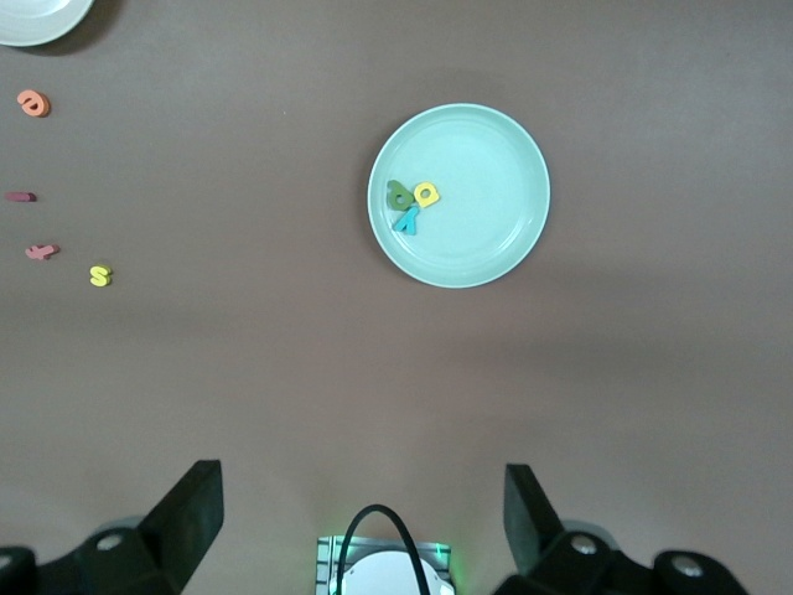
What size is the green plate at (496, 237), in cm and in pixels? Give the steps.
Actual size ≈ 19.9 cm
Edges: (417, 279), (500, 113)
Apparent size = √((500 - 417)² + (279 - 113)²) = 186 px
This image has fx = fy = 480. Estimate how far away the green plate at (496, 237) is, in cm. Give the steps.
Distance from the camera = focal length · actual size / apparent size = 480 · 19.9 / 186 = 51.4 cm
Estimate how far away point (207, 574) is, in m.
0.72
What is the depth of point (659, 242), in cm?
56.5
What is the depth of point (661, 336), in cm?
60.2
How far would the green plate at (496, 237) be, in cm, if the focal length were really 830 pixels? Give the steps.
Distance from the camera = focal length · actual size / apparent size = 830 · 19.9 / 186 = 88.8 cm
